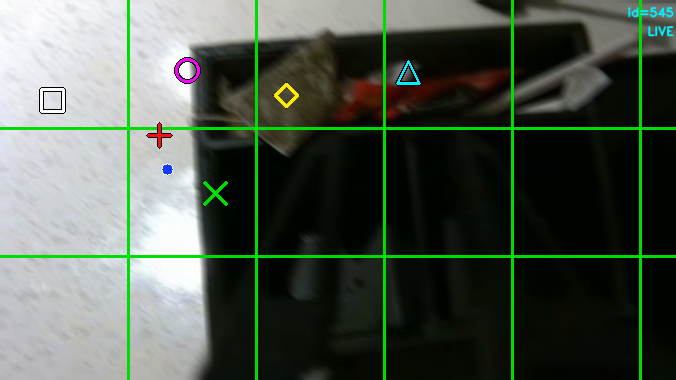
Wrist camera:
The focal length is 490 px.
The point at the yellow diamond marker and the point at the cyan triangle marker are 2.0 in apart.
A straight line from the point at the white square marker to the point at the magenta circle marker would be 3.1 in long.
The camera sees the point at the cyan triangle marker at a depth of 7.6 in.
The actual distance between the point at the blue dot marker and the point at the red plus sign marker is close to 0.8 in.
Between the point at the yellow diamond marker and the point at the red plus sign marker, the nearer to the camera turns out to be the point at the yellow diamond marker.
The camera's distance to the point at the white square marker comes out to 11.2 in.
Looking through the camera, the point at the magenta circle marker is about 11.5 in away.
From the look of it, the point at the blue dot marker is 10.6 in from the camera.
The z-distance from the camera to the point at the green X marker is 7.3 in.
